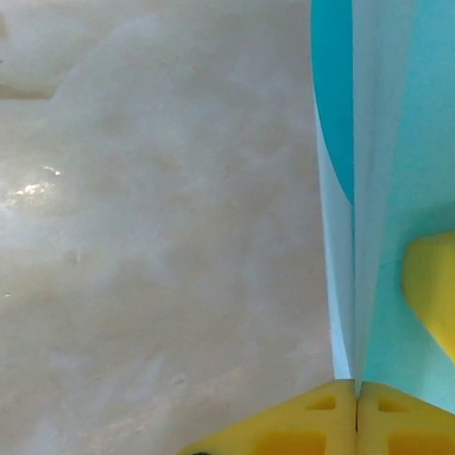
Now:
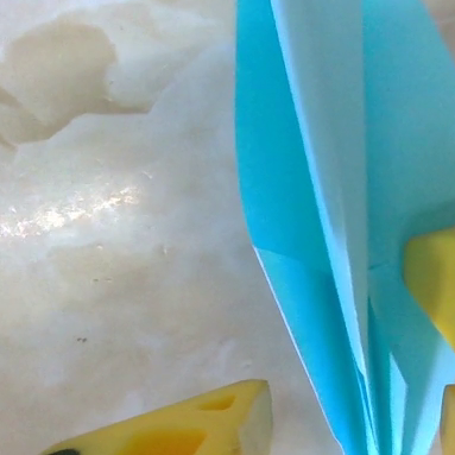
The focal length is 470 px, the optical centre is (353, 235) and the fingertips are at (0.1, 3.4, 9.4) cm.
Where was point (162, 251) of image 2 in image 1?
[74, 258]
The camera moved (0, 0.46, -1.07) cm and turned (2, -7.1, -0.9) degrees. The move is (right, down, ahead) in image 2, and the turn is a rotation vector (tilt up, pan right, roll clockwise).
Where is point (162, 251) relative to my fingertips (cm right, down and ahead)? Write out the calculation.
Same point in image 1: (74, 258)
Lens distortion: small
Without the rotation = (74, 258) rotated by (-2, 7.1, 0.9) degrees = (147, 269)
Shift in y = 269 - 251 = 18 px
Pixels from centre = 269 - 235 = 34 px
Depth = (focal length · move down - pixels from centre · move ahead) / shift = (470 · 0.46 - 34 · (-1.07)) / 18 = (216.2 - (-36.38)) / 18 = 252.58 / 18 = 14.0 cm
Right of the camera = (x - centre x) · depth / focal length = (162 - 353) · 14.0 / 470 = -5.7 cm
Down from the camera = (y - centre y) · depth / focal length = (251 - 235) · 14.0 / 470 = 0.5 cm
From the fingertips = (right, down, depth) - fingertips = (-5.7, 0.5, 14.0) - (0.1, 3.4, 9.4) = (-5.8, -2.9, 4.6) cm
Between the fingers? no
